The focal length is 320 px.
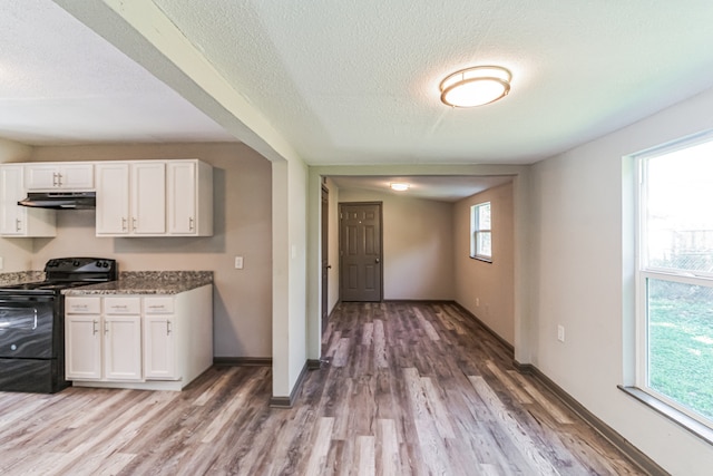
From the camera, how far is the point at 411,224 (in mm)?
6520

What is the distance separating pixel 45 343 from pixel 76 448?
121cm

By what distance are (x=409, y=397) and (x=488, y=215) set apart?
3.16 m

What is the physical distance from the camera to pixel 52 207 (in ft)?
10.5

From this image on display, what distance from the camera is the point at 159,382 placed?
9.22 ft

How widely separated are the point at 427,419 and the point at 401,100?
2206mm

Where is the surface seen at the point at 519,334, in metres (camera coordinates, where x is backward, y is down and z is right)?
(-3.26, 0.99, 1.67)

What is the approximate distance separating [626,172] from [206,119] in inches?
121

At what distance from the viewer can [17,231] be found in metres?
3.11

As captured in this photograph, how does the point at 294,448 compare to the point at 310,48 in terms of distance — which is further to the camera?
the point at 294,448

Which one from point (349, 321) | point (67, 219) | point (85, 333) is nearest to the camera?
point (85, 333)

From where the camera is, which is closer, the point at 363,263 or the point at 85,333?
the point at 85,333

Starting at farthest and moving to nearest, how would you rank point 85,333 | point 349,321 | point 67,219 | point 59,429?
point 349,321 > point 67,219 > point 85,333 > point 59,429

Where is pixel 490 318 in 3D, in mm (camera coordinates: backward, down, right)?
(-4438, 1114, 1864)

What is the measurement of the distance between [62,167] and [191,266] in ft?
4.89

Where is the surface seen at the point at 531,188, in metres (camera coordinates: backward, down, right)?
(-3.22, -0.49, 1.77)

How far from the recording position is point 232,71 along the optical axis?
1.45 m

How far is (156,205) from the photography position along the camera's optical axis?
306 centimetres

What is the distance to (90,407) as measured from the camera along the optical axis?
8.34 feet

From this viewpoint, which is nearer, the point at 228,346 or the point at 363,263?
the point at 228,346

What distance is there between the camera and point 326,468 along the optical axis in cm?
187

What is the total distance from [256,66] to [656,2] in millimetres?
1445

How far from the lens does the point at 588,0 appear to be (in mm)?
1008
